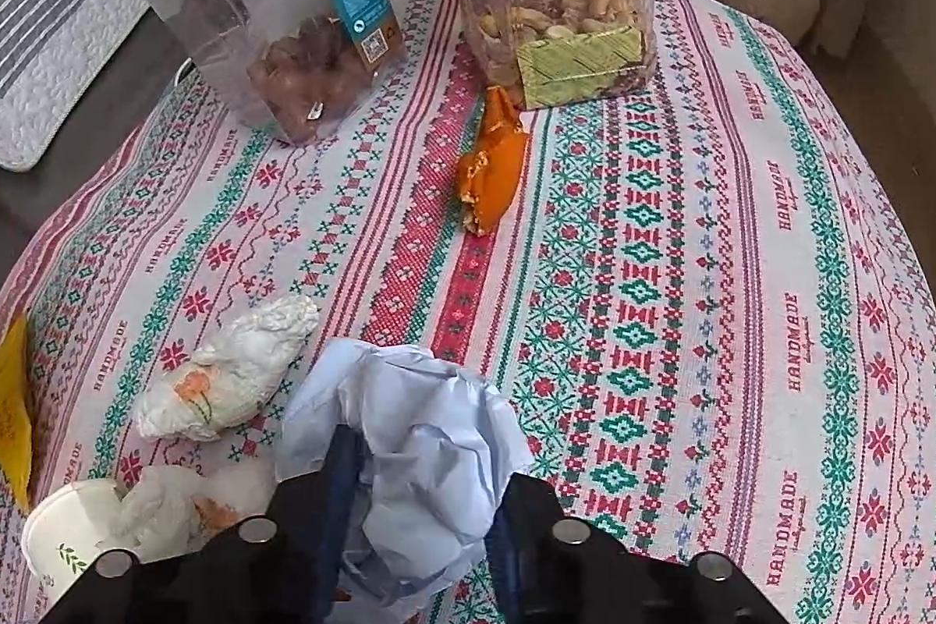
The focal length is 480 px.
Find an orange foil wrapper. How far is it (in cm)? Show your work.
Location: (492, 165)
Endpoints: (466, 152), (522, 173)
Apparent size = sqrt((522 - 466)^2 + (173 - 152)^2) = 60 px
Physical size ≈ 2.6 cm
Depth = focal length * physical size / apparent size = 480 * 2.6 / 60 = 20.8 cm
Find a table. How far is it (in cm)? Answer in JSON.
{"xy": [730, 282], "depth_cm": 16.4}
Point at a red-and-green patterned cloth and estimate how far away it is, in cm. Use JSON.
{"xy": [691, 282], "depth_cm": 16.9}
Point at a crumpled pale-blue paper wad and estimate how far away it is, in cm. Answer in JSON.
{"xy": [418, 438], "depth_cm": 9.6}
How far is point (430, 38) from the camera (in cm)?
27.1
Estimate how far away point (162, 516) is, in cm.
12.3
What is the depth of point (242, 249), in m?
0.229
